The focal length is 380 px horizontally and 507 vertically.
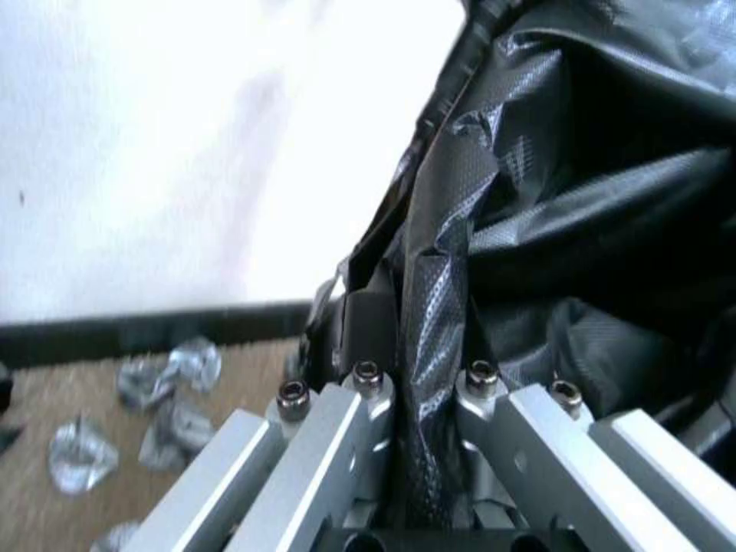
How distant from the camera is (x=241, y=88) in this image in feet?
1.086

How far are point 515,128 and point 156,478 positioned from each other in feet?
1.367

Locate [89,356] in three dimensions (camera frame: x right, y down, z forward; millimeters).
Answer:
(-316, 68, 415)

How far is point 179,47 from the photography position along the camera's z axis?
0.293 meters

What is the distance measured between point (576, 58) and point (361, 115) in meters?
0.283

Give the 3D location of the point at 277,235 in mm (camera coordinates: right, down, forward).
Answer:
(-109, -36, 440)

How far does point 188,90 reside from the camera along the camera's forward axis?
314 millimetres

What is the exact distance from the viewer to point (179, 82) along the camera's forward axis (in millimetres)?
307

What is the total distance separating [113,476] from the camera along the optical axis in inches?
14.48

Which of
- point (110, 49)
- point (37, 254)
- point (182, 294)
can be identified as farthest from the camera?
point (182, 294)

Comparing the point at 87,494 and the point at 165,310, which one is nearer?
the point at 87,494

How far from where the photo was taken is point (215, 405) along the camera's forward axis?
1.469ft

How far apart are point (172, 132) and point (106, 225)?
0.097 metres

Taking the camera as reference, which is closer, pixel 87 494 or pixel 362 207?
pixel 87 494

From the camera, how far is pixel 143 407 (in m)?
0.415

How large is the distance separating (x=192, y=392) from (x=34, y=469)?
14.6 centimetres

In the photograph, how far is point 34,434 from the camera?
362mm

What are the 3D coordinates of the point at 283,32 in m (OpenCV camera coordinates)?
(-0.075, -0.156, 0.319)

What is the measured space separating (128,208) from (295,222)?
0.167 meters

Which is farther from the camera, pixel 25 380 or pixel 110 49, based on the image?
pixel 25 380

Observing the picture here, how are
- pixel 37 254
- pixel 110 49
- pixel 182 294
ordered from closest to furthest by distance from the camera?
pixel 110 49, pixel 37 254, pixel 182 294

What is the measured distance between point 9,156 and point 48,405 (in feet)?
0.661

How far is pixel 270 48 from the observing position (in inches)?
12.67
